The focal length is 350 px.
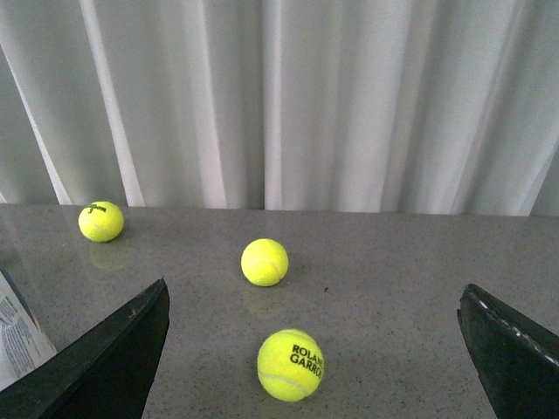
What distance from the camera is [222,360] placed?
396 mm

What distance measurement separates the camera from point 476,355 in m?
0.09

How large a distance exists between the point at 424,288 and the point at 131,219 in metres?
0.53

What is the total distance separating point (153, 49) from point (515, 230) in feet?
2.36

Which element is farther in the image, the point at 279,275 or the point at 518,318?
the point at 279,275

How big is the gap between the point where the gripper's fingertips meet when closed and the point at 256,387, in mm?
314

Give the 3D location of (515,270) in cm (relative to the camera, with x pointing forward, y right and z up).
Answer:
(54.8, 37.5, -9.0)

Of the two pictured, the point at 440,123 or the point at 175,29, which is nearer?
the point at 175,29

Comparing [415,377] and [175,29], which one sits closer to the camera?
[415,377]

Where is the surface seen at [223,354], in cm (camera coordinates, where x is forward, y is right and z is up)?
(40.3, -6.6, -16.4)

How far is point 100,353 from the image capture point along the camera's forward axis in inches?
2.75

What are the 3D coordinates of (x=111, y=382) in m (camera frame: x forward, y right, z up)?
(0.073, -0.036, -0.036)

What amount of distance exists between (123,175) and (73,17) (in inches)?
10.48

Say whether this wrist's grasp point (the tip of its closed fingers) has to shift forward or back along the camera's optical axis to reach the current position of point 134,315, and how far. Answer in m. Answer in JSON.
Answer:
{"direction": "back", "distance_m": 0.019}

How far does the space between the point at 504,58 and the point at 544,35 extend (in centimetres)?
6.8

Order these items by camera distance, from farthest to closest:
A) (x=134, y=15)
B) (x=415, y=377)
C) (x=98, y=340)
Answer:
(x=134, y=15)
(x=415, y=377)
(x=98, y=340)

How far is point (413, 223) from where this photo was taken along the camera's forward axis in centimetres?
66.2

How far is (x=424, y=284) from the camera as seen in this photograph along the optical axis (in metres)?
0.51

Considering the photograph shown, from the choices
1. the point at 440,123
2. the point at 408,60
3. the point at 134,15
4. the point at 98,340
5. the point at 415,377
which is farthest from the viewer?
the point at 440,123

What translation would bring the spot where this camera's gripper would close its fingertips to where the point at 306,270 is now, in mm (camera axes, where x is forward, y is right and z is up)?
(439, 33, -65)

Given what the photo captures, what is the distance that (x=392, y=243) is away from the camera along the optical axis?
0.60 meters

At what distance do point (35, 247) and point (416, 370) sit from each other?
2.013 feet

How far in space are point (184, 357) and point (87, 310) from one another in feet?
0.54

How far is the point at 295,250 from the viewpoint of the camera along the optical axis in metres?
0.58

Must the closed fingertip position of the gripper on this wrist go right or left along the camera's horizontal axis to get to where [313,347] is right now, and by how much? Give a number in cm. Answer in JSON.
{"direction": "right", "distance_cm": 2.5}

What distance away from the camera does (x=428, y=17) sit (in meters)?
0.54

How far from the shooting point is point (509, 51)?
21.82 inches
